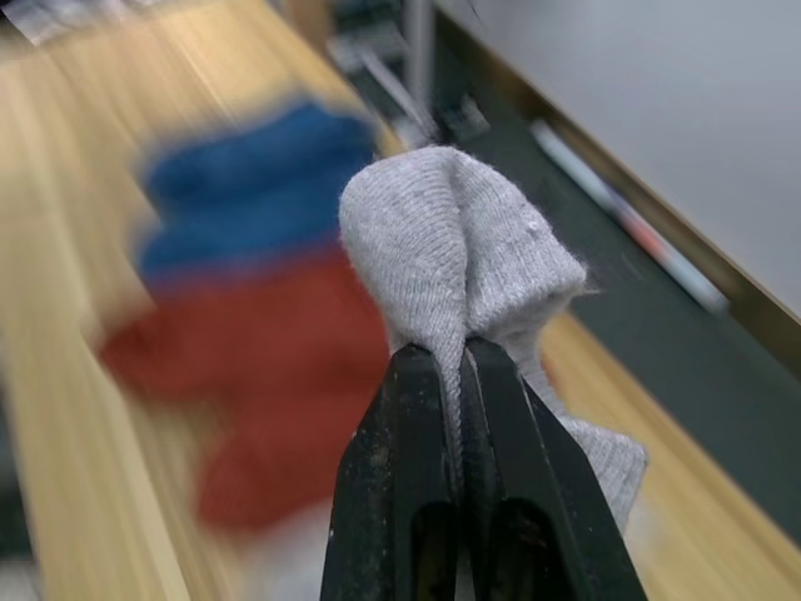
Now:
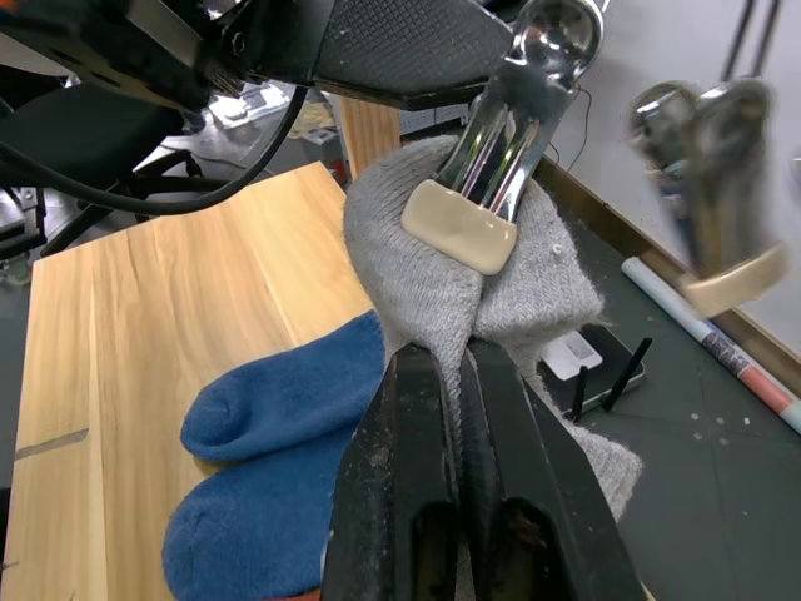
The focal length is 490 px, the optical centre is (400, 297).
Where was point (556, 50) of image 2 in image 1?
out of view
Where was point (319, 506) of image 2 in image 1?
[257, 191]
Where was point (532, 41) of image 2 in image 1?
moved
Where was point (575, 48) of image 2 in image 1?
moved
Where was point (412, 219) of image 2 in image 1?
moved
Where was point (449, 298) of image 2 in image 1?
moved
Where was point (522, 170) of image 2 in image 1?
moved
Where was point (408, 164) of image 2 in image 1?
moved
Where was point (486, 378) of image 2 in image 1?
on the gripper
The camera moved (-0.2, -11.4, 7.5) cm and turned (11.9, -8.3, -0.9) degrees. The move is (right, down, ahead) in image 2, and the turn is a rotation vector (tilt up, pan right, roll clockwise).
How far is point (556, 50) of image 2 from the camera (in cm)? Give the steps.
Same point in image 1: out of view, so can't triangulate
Depth by eye ≈ 9.0 cm
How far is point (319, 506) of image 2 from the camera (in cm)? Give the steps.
Same point in image 1: (257, 191)
Lens distortion: small
Corrected for the turn = (257, 191) rotated by (-11.9, 8.3, 0.9) degrees = (335, 295)
Disparity in y = 295 - 506 = -211 px
Pixels from centre = 295 - 297 = -2 px
Depth = (focal length * move down - pixels from centre * move ahead) / disparity = (490 * (-11.4) - (-2) * 7.5) / (-211) = (-5586 - (-15)) / (-211) = -5571 / (-211) = 26.4 cm
